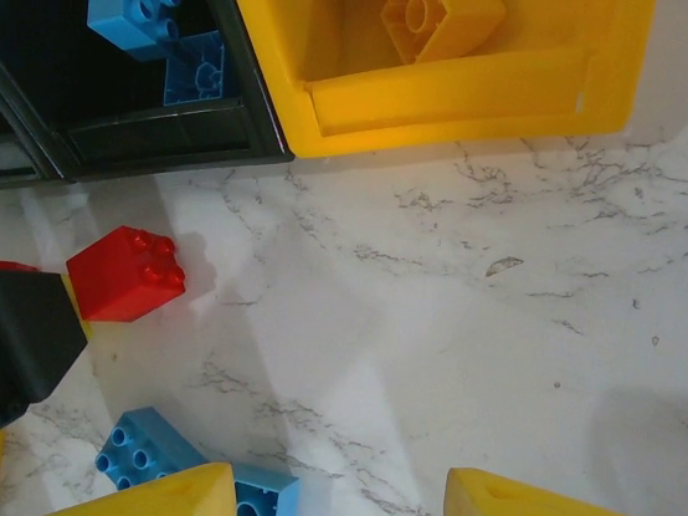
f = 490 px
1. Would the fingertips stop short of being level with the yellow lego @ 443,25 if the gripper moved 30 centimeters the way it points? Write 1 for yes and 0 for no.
0
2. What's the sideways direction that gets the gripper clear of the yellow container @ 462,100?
Left.
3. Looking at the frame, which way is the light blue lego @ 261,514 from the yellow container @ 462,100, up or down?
Down.
